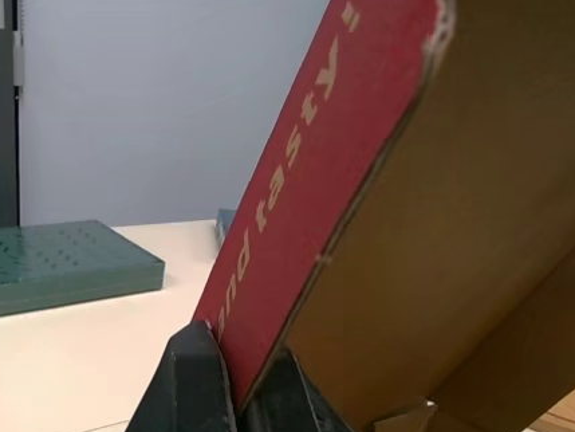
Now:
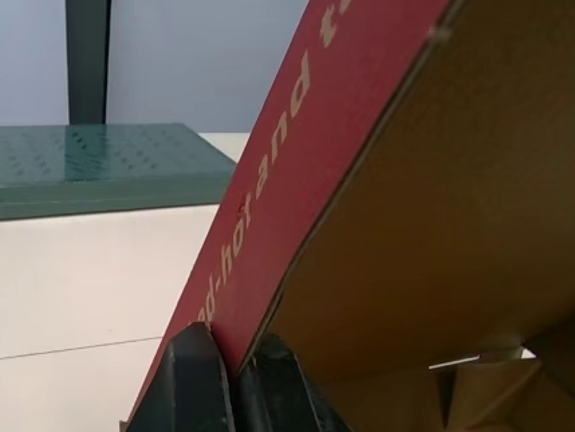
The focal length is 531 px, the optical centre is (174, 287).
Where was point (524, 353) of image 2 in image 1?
[428, 403]
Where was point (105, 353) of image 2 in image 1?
out of view
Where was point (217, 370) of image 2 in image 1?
on the gripper
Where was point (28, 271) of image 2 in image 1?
out of view
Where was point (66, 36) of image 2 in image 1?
out of view
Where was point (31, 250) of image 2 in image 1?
out of view
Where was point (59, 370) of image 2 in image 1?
out of view
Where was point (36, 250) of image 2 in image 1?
out of view
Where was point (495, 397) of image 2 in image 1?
out of view
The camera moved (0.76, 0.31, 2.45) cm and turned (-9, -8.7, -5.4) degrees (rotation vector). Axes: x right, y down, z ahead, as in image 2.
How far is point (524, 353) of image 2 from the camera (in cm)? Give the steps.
Match in image 1: (428, 403)
Lens distortion: small
Corrected for the turn = (428, 403) rotated by (9, 8.7, 5.4) degrees = (518, 353)
Disparity in x = 518 − 524 = -6 px, too small to triangulate
Depth by eye ≈ 27.2 cm
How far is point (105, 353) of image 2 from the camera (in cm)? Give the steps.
Match in image 1: out of view, so can't triangulate
Depth by eye ≈ 30.0 cm
